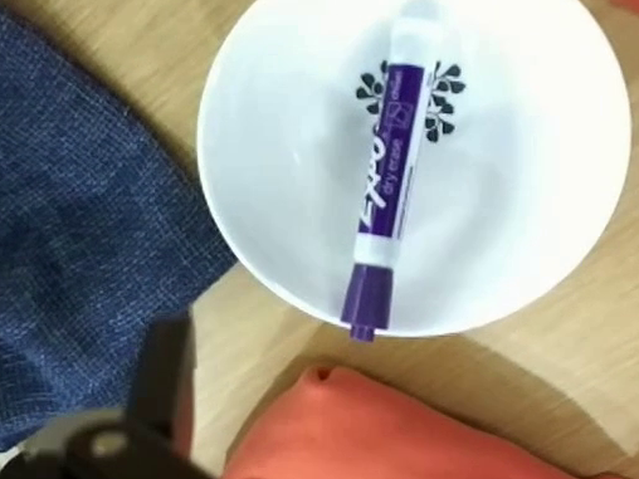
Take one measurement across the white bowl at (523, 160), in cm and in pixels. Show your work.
True span: about 14.6 cm
Opposite edges: (198, 135), (629, 135)
Apparent span = 629 - 198 = 431 px
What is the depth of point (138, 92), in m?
0.382
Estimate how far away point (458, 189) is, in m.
0.377
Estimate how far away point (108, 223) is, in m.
0.402
